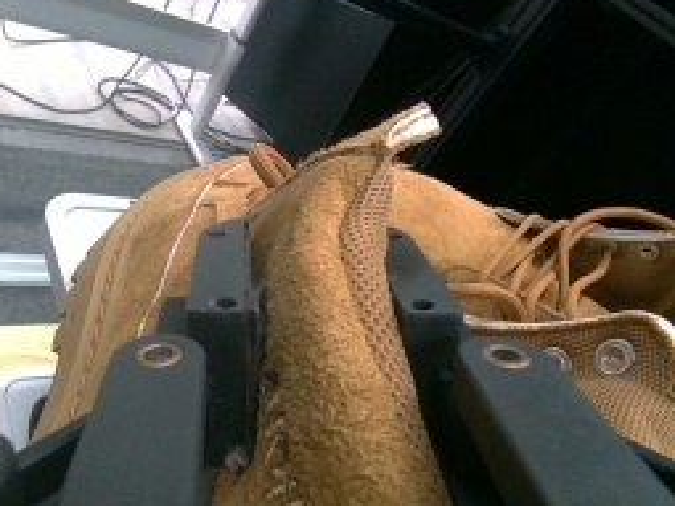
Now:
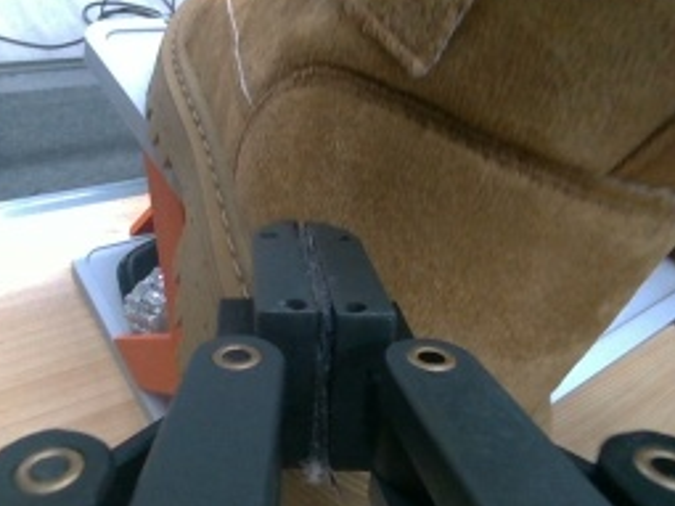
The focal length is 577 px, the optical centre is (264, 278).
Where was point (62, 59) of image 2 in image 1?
[64, 124]
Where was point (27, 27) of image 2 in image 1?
[41, 87]
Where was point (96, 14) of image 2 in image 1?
[110, 89]
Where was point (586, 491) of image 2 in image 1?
on the gripper
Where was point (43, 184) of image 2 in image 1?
[12, 242]
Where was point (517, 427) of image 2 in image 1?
on the gripper
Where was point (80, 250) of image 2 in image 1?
[3, 375]
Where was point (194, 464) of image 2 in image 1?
on the gripper
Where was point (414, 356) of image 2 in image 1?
on the gripper
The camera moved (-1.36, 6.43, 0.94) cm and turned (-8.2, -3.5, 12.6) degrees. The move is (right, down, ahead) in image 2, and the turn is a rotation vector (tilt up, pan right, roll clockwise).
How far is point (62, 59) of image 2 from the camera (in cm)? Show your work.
Same point in image 1: (64, 124)
Lens distortion: small
Without the rotation = (64, 124) rotated by (8.2, 3.5, -12.6) degrees = (56, 82)
Disparity in y = 82 − 59 = 23 px
Pixels from centre = 82 − 278 = -196 px
Depth = (focal length × move down − pixels from centre × move ahead) ÷ disparity = (577 × 6.43 − (-196) × 0.94) ÷ 23 = (3710.11 − (-184.24)) ÷ 23 = 3894.35 ÷ 23 = 169.3 cm
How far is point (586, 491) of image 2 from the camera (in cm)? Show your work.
Same point in image 1: it moves with the camera, so can't triangulate
Estimated depth ≈ 5.4 cm
